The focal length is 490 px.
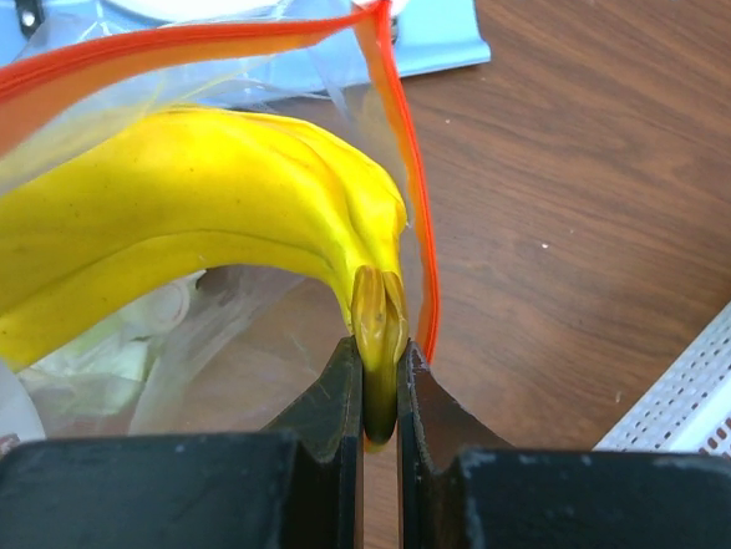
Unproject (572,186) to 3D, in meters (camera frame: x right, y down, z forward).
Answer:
(0.141, -0.060, 0.329)

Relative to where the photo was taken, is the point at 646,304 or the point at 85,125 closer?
the point at 85,125

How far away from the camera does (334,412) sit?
0.289ft

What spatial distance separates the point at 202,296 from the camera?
0.968ft

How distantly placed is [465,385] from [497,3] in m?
0.26

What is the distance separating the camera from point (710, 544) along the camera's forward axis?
2.8 cm

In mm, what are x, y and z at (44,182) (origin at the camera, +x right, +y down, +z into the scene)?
(-93, -27, 146)

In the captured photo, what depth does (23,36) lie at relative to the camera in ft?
1.00

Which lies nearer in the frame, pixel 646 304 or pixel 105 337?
pixel 105 337

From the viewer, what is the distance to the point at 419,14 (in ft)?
1.05

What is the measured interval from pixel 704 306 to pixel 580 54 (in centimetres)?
19.7

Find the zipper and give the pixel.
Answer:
(412,167)

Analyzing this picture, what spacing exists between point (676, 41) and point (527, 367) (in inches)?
9.77

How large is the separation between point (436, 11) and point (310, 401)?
11.96 inches

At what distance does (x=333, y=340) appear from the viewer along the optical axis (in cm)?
32.2

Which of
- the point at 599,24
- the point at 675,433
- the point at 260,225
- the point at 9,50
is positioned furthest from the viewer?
the point at 599,24

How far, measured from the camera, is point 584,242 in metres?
0.33

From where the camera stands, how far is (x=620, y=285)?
331 mm
